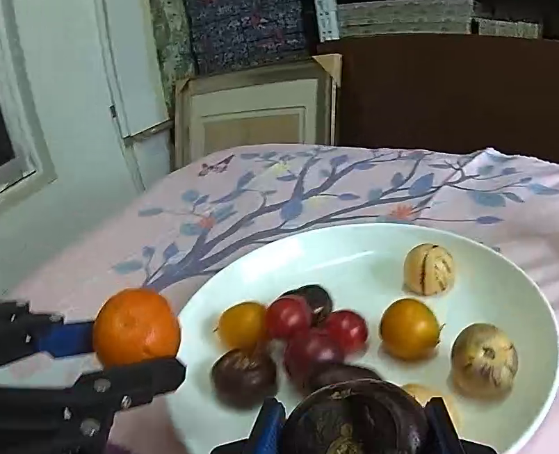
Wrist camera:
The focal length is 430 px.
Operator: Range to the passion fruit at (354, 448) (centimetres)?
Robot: 9.2 cm
